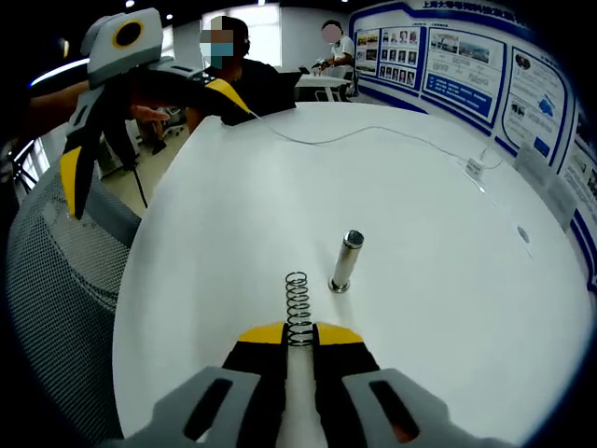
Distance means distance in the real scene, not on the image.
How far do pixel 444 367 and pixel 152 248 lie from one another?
0.297 meters

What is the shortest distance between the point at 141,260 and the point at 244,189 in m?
0.153

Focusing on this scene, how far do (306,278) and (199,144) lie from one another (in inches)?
14.91

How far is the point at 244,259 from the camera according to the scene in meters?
0.164

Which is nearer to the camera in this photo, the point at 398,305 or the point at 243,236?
the point at 398,305

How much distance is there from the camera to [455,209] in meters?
0.212

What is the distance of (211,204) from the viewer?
21.4 cm

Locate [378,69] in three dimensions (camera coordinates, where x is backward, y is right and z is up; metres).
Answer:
(-2.411, 1.347, 2.853)

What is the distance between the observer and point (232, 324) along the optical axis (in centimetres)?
12.6

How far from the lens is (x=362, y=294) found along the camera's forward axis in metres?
0.143

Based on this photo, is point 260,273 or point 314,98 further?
point 314,98

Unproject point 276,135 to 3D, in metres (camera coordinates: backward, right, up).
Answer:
(-0.353, -0.050, 0.187)

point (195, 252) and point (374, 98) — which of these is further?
point (374, 98)

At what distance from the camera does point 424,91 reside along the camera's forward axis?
5.703 feet

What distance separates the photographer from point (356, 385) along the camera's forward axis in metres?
0.046

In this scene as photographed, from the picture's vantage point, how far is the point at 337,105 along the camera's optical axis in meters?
0.569

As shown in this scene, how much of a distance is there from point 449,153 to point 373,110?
0.317 m
